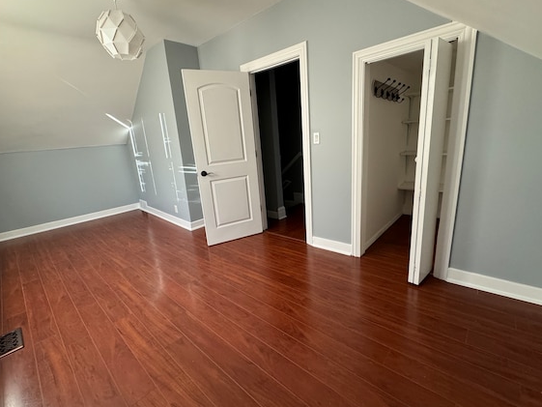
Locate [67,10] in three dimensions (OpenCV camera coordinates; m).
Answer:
(-1.90, -1.80, 2.21)

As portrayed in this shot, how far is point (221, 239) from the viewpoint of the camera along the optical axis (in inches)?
118

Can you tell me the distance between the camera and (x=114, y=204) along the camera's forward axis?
4696 mm

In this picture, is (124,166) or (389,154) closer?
(389,154)

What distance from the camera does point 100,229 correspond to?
3.88 metres

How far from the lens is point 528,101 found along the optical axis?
1458mm

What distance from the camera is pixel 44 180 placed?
397 centimetres

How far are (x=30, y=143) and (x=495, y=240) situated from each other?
5.77 meters

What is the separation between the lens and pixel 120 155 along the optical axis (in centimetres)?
468

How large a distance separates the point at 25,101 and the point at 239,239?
335 cm

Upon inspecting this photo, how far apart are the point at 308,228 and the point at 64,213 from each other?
4244 mm

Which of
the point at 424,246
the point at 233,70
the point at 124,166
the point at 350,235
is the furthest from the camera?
the point at 124,166

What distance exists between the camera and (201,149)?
267cm

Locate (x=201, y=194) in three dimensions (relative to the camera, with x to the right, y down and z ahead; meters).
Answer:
(-0.80, -0.10, 2.77)

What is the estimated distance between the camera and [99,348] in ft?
5.12

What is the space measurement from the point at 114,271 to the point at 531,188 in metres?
3.50

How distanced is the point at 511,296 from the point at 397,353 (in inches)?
42.6

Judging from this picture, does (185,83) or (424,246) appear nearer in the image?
(424,246)

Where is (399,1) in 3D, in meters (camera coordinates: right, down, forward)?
(0.91, -1.44, 1.70)

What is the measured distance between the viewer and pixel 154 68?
3.24 m

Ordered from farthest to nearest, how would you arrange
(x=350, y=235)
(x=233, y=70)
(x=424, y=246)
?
(x=233, y=70)
(x=350, y=235)
(x=424, y=246)

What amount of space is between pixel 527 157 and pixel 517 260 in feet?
2.34

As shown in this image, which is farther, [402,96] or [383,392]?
[402,96]
